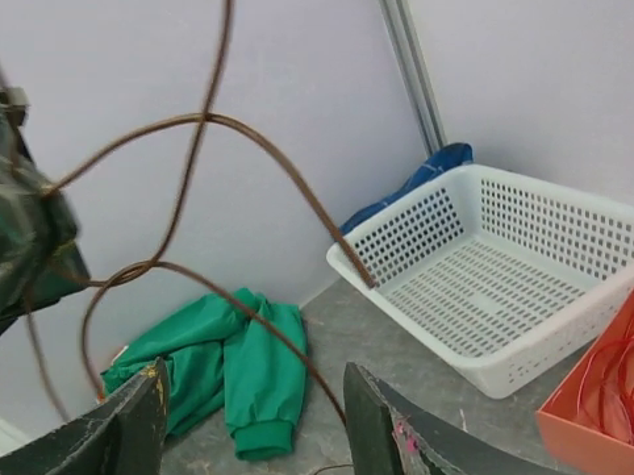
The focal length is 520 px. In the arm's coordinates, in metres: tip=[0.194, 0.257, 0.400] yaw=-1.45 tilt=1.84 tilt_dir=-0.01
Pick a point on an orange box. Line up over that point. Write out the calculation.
Orange box: at (562, 434)
Going straight down, the gripper lands: below the picture
Error right in the picture ≈ 0.136 m
Error up in the picture ≈ 0.198 m
Picture right, in the arm's axes = (cos(yaw), sin(yaw)) = (cos(-1.45), sin(-1.45)) = (0.121, -0.993)
Picture up, in the arm's axes = (-sin(yaw), cos(yaw)) = (0.993, 0.121)
Move = error right · picture right + error up · picture up = 0.136 · (0.121, -0.993) + 0.198 · (0.993, 0.121) = (0.213, -0.111) m
Target = tip + move = (0.194, 0.257) + (0.213, -0.111) = (0.407, 0.146) m
Length of the move = √(0.213² + (-0.111)²) = 0.240 m
Lined up already (within 0.02 m)? 0.240 ≥ 0.02, so no
